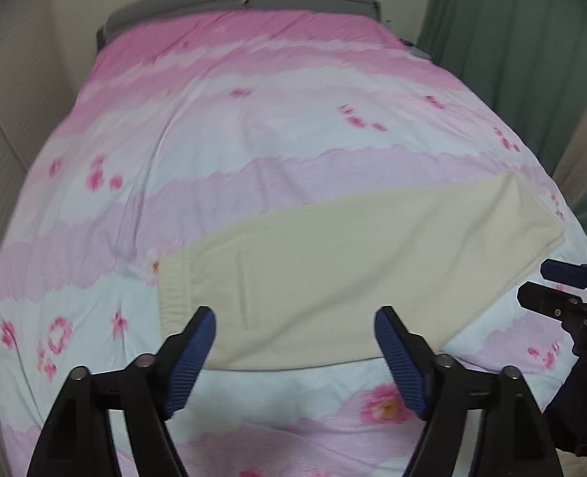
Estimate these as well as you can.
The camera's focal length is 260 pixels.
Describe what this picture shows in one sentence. A cream-colored garment that looks like a pair of pants is laid out across a bed with a pink, white and lilac floral cover, with two dark gripper fingers in the foreground and part of another gripper at the right edge.
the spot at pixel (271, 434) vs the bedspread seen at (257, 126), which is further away bedspread seen at (257, 126)
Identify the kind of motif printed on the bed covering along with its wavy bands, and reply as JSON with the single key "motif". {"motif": "flowers"}
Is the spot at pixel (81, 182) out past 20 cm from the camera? yes
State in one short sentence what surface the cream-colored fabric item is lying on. It is lying on a bed.
